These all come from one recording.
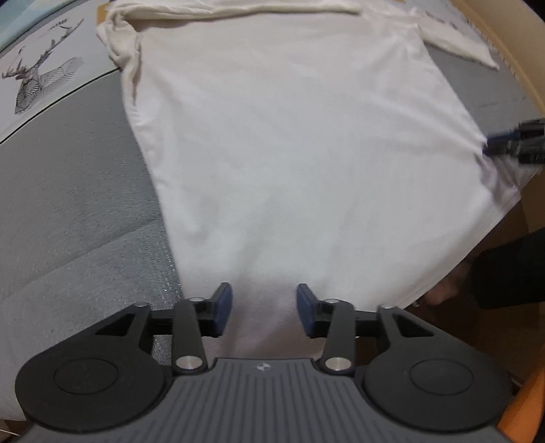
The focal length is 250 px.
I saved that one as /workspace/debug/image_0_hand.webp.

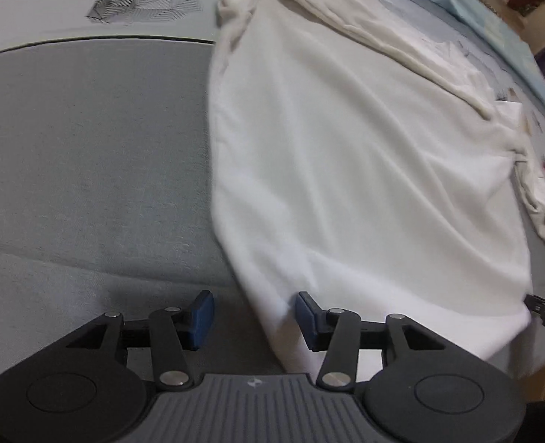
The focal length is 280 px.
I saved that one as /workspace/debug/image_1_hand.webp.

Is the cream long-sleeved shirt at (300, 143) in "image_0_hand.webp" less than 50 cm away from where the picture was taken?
yes
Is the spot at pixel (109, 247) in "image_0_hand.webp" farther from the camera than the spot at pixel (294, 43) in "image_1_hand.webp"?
no
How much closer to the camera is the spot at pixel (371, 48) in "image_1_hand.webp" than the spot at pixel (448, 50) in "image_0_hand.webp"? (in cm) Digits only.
11.3
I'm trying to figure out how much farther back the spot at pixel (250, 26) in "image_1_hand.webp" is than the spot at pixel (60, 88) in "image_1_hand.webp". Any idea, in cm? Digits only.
5.5
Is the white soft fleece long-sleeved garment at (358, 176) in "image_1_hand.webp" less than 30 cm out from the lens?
yes
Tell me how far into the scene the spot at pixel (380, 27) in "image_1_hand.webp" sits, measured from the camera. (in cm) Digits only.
24.2
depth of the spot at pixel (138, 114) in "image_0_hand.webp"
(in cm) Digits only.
19.9
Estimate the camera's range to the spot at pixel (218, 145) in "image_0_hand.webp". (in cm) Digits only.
20.5
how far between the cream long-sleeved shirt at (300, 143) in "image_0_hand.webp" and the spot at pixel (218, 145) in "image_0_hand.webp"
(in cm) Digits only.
7.2
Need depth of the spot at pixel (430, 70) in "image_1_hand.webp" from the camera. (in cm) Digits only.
26.4
